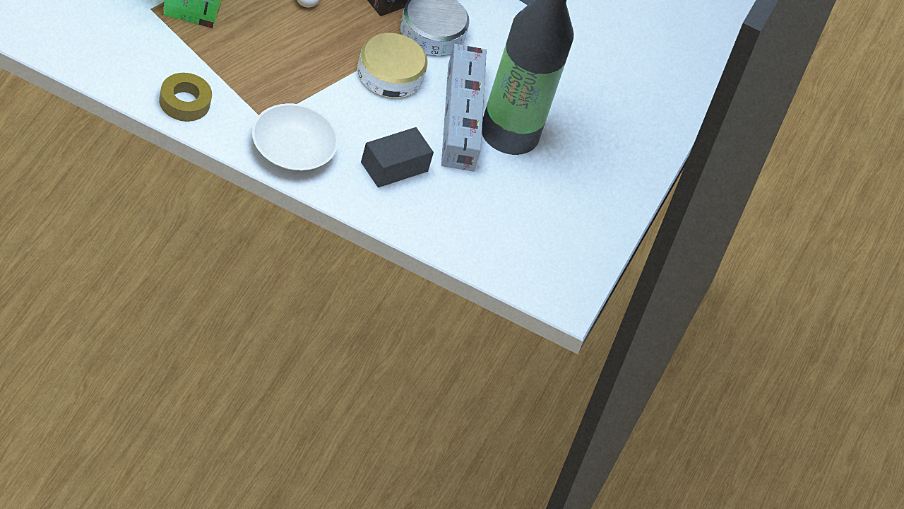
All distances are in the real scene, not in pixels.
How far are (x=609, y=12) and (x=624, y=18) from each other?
2.1 cm

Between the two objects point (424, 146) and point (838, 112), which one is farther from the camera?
point (838, 112)

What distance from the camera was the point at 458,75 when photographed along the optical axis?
132.69 inches

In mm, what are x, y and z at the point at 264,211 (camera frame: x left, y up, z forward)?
(306, 70, 4419)

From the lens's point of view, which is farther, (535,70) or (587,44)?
(587,44)

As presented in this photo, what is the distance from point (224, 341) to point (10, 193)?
43.4 cm

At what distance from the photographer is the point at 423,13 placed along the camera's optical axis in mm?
3435

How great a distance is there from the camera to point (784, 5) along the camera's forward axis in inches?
115.04

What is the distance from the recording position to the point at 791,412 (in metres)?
4.375

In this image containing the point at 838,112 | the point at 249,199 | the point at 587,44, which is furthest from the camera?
the point at 838,112

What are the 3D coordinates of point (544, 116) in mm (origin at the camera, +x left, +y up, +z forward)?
(-113, 170, 3326)

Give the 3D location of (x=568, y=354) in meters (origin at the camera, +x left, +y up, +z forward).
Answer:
(-0.188, -0.161, 4.359)

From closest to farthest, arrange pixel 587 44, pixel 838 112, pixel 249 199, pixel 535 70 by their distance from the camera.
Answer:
pixel 535 70 < pixel 587 44 < pixel 249 199 < pixel 838 112

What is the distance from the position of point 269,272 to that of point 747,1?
1.064m

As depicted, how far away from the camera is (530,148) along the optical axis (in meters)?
3.365

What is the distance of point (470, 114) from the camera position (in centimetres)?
333.4

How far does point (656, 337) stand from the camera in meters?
3.636

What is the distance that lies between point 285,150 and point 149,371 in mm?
975

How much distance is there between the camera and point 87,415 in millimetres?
4102

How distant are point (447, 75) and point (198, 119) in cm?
33.3

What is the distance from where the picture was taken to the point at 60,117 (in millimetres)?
4458

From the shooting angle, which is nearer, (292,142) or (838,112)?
(292,142)

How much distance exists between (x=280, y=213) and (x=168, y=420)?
1.515 ft
